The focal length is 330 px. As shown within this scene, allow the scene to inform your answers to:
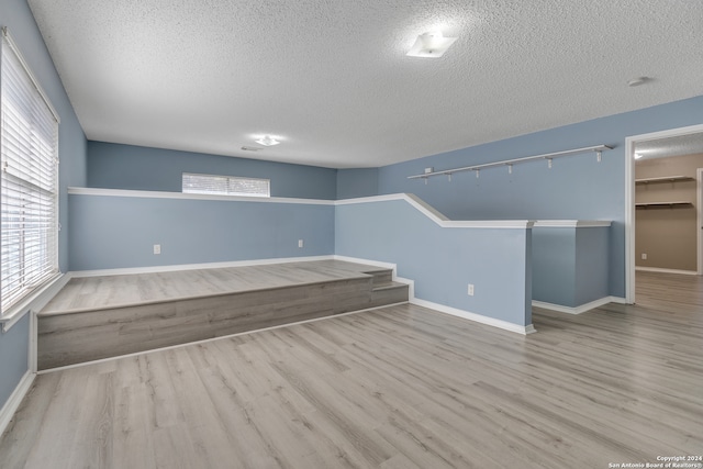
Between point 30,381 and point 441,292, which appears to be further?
point 441,292

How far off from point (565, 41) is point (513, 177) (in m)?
2.95

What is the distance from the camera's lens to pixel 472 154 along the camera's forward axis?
5789 millimetres

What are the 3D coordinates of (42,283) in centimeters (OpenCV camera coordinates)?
(-241, 39, 258)

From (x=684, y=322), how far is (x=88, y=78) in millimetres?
6342

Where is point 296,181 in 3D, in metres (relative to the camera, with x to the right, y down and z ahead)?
(-1.26, -1.20, 7.52)

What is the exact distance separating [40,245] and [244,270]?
219 cm

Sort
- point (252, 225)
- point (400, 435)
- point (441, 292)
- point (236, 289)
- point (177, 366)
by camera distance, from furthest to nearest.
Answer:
1. point (252, 225)
2. point (441, 292)
3. point (236, 289)
4. point (177, 366)
5. point (400, 435)

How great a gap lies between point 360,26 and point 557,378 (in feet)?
9.00

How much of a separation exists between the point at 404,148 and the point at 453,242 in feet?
9.07

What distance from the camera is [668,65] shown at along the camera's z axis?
9.34ft

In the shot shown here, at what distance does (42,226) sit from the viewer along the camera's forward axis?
2.68 meters

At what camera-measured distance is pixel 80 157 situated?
461cm

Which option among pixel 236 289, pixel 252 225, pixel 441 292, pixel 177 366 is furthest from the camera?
pixel 252 225

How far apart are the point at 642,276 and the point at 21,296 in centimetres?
876

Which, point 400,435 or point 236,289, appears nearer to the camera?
point 400,435

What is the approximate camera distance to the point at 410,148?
599 centimetres

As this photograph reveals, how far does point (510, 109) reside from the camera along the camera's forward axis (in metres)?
3.93

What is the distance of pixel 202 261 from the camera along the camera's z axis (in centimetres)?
462

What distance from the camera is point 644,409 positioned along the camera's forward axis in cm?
186

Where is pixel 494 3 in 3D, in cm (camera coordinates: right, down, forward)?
(88, -142, 204)

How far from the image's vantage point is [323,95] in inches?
138

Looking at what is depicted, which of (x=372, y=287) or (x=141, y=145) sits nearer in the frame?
(x=372, y=287)
